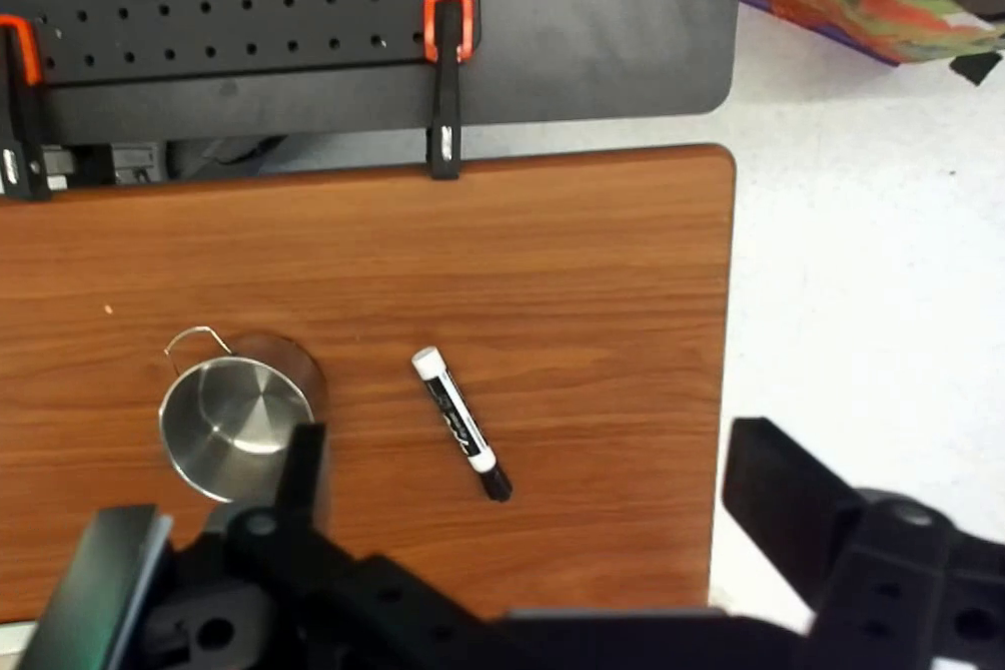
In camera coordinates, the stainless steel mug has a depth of 52 centimeters.
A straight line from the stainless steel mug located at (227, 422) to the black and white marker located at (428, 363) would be 15 centimeters long.
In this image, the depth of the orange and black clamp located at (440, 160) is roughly 46 centimeters.
